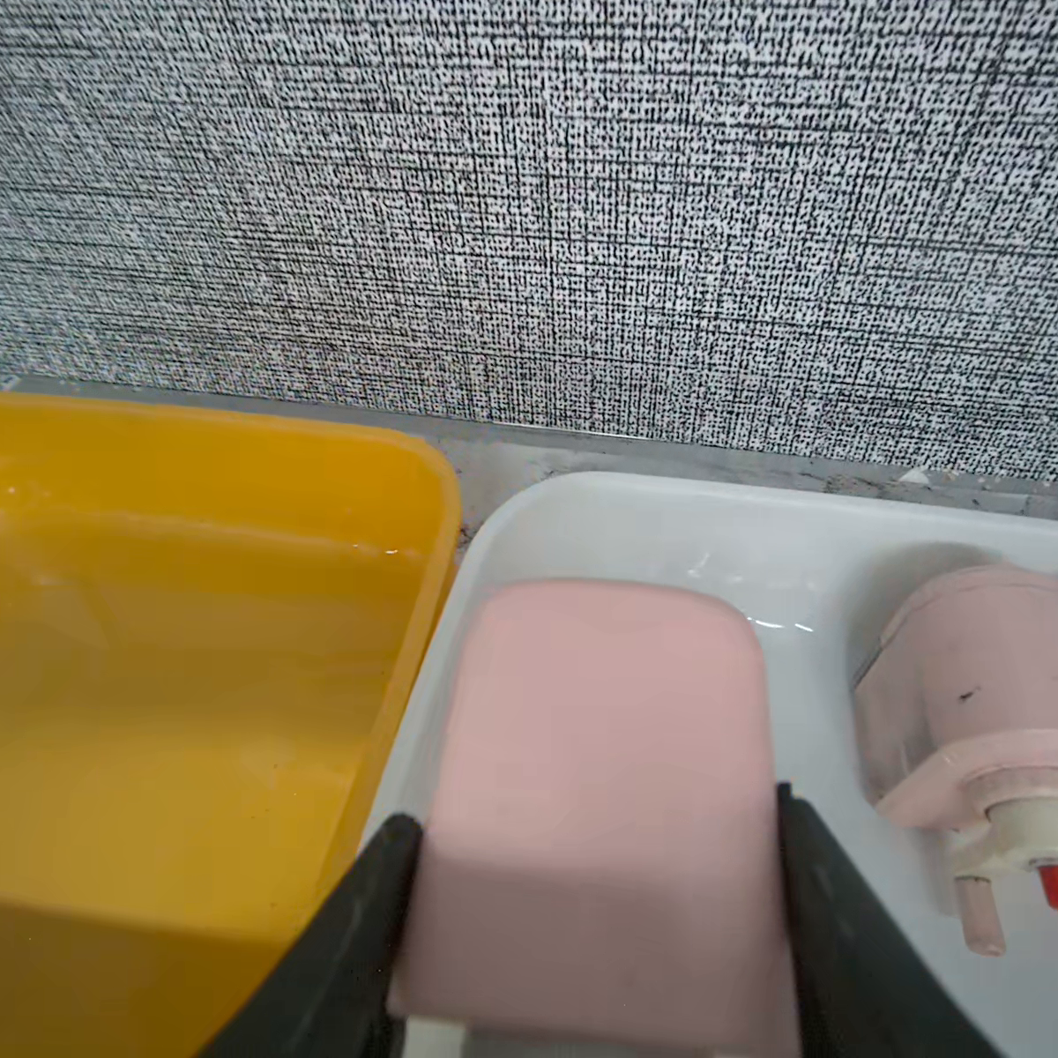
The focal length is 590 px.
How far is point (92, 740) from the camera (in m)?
0.268
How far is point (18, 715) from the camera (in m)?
0.275
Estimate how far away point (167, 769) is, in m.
0.260
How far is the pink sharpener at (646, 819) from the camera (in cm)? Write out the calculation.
Actual size ~ 5.1 cm
Edge pixels: (428, 819), (780, 819)
Apparent size = 780 - 428 = 352 px
Depth = focal length * actual size / apparent size = 590 * 5.1 / 352 = 8.5 cm
